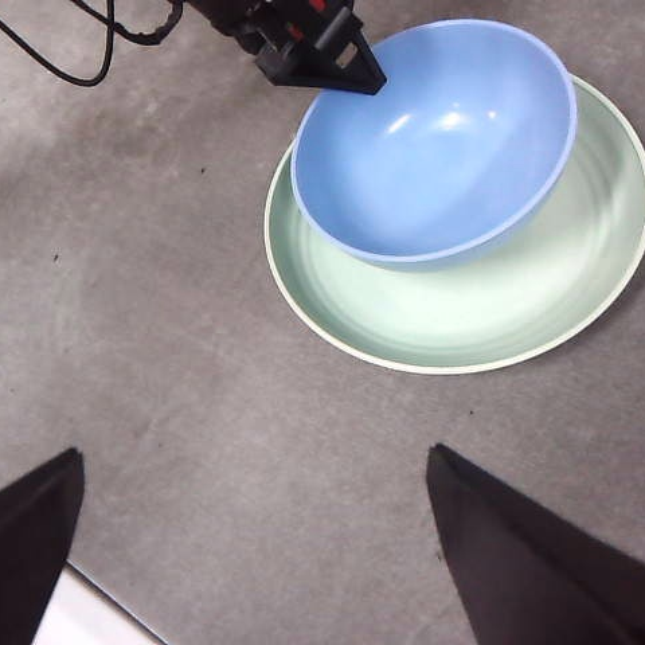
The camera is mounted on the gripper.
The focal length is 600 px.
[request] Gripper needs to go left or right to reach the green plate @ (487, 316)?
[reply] Right.
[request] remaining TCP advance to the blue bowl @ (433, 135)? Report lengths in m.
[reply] 0.266 m.
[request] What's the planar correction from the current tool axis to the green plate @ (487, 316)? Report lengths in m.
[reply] Right 0.122 m, down 0.042 m.
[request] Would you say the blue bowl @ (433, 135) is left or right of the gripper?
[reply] Right.
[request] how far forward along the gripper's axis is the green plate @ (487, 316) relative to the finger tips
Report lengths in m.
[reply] 0.196 m.
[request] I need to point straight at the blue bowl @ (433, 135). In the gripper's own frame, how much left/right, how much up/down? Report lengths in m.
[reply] Right 0.103 m, up 0.045 m.
